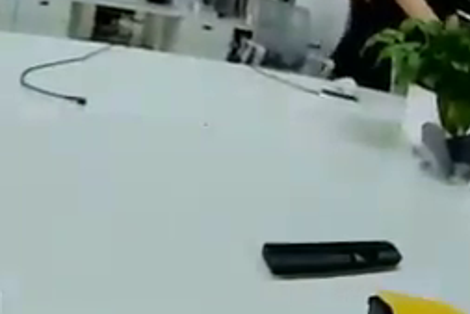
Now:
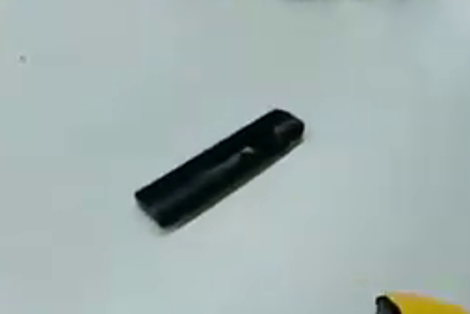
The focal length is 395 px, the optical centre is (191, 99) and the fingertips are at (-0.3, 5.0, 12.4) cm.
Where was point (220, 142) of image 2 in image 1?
[339, 242]
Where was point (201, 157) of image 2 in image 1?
[322, 244]
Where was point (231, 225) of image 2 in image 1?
[325, 300]
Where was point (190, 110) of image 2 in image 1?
[323, 216]
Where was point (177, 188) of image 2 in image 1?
[296, 255]
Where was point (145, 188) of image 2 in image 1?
[273, 244]
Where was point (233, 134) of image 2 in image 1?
[350, 242]
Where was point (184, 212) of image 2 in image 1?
[295, 272]
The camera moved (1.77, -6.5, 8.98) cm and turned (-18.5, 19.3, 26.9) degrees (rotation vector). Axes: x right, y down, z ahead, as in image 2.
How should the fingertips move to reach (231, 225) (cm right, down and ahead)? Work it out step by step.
Match in image 1: (325, 300)
Lens distortion: too large to triangulate
Depth ~ 26.0 cm
Right of the camera ~ 2.7 cm
Down from the camera ~ 8.6 cm
From the fingertips = (right, down, depth) - fingertips = (2.7, 8.6, 26.0) - (-0.3, 5.0, 12.4) = (3.0, 3.6, 13.6) cm
If I closed now, would that point be between the fingertips? no
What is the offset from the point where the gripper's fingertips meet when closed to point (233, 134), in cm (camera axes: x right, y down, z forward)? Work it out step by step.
Match in image 1: (350, 242)
Lens distortion: too large to triangulate
Depth ~ 32.7 cm
Right of the camera = (x - centre x) * depth / focal length = (233 - 191) * 32.7 / 395 = 3.5 cm
Down from the camera = (y - centre y) * depth / focal length = (134 - 99) * 32.7 / 395 = 2.9 cm
From the fingertips = (right, down, depth) - fingertips = (3.5, 2.9, 32.7) - (-0.3, 5.0, 12.4) = (3.8, -2.1, 20.3) cm
If I closed now, would that point be between the fingertips? no
